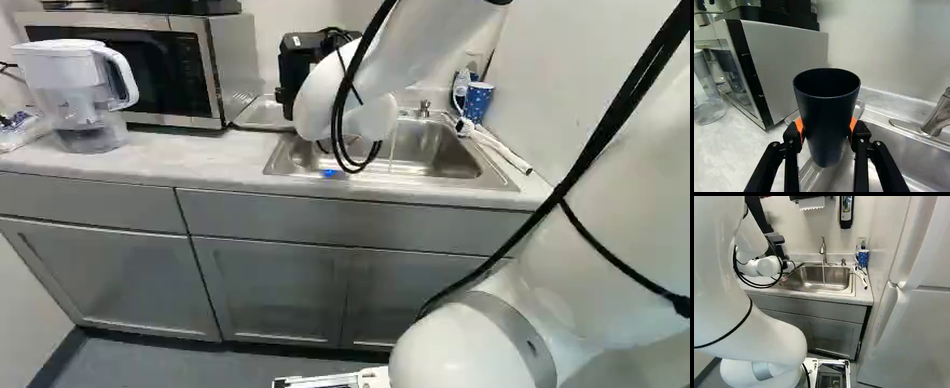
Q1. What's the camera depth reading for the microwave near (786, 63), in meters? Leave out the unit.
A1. 0.292

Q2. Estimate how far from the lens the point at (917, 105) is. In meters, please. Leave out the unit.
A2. 0.392

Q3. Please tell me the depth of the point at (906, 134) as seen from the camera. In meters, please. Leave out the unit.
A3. 0.347

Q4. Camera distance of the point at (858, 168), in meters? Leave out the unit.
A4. 0.092

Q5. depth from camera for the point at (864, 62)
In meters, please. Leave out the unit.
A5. 0.453

